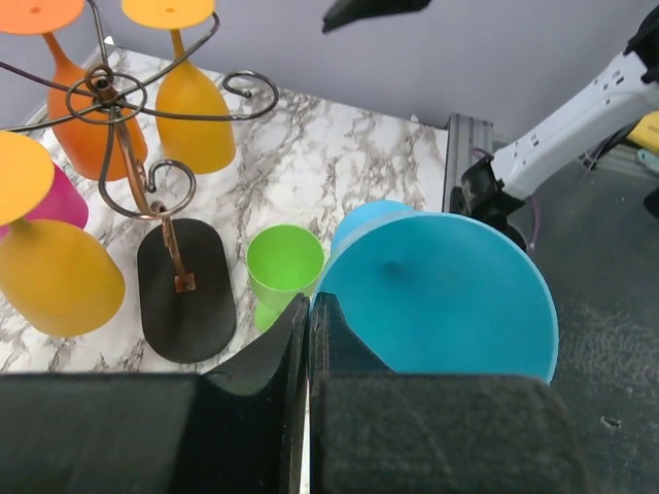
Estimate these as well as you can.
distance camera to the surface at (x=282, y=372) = 0.08 meters.
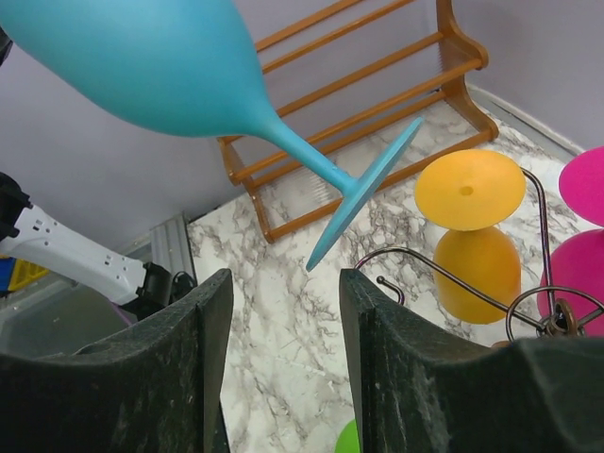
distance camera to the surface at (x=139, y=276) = 0.60 meters.
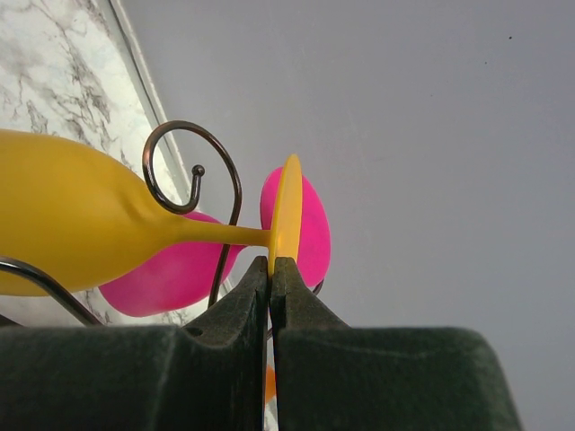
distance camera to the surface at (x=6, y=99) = 0.39 meters.
